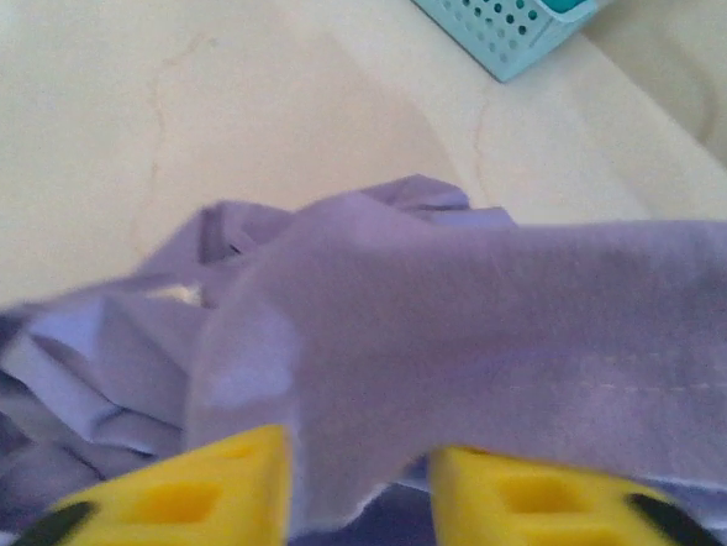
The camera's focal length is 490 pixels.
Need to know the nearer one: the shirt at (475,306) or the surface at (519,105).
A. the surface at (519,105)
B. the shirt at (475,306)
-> B
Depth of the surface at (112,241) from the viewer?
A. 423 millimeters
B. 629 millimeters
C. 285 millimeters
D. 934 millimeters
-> C
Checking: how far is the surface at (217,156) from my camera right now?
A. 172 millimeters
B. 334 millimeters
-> B
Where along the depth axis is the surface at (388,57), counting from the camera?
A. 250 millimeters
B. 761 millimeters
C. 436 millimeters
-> C
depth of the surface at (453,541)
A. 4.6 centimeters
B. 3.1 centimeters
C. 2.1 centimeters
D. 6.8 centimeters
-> D
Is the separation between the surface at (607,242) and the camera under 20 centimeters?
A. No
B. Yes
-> B
